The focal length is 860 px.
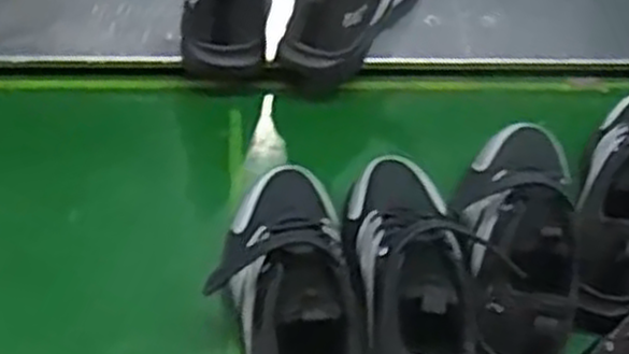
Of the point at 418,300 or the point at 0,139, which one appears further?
the point at 0,139

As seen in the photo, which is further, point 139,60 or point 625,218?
point 139,60

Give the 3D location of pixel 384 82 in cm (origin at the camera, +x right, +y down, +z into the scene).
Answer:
(6.9, -9.3, 83.9)

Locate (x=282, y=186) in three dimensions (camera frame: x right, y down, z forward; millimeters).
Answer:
(-26, 8, 694)

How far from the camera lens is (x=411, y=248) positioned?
0.591m

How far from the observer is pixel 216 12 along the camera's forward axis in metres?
0.744

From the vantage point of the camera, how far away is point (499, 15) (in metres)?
0.902

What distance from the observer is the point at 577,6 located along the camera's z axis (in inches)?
39.32

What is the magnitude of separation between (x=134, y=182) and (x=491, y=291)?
0.326 m

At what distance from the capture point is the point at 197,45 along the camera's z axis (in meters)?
0.770

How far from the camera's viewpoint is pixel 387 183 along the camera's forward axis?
702 mm

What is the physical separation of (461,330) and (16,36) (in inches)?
20.40

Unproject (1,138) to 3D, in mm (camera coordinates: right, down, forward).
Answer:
(-277, -34, 772)

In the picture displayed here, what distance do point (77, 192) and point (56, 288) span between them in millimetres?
101

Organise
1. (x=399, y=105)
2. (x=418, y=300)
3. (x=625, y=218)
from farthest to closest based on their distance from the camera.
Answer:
1. (x=399, y=105)
2. (x=625, y=218)
3. (x=418, y=300)

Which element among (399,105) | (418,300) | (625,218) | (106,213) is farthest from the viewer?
(399,105)

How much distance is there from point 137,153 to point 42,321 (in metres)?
0.184

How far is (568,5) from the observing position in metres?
0.997

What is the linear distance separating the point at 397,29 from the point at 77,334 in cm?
42.1

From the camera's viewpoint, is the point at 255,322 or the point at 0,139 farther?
the point at 0,139

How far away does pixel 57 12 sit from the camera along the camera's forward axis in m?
0.843

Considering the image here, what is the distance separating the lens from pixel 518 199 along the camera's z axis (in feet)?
2.160

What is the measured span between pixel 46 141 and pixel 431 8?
39.8 centimetres
